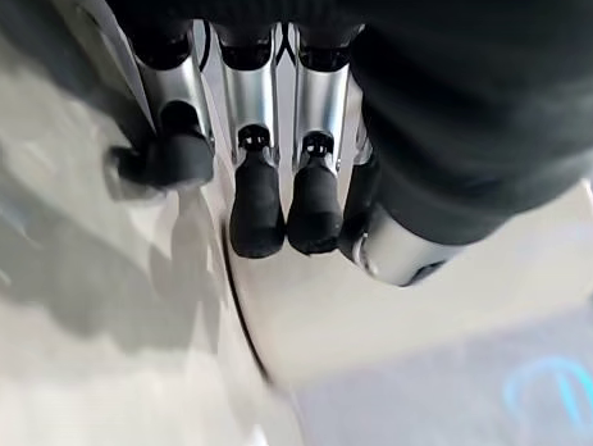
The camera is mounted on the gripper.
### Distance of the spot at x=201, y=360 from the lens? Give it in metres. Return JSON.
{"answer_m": 0.114}

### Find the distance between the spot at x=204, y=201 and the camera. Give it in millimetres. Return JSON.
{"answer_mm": 165}

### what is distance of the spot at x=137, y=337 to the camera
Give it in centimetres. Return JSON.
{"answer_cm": 8.4}

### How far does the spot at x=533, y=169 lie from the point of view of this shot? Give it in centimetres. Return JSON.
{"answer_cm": 6.0}

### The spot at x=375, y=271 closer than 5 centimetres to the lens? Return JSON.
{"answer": false}

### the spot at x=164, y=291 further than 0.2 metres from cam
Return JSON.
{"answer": false}

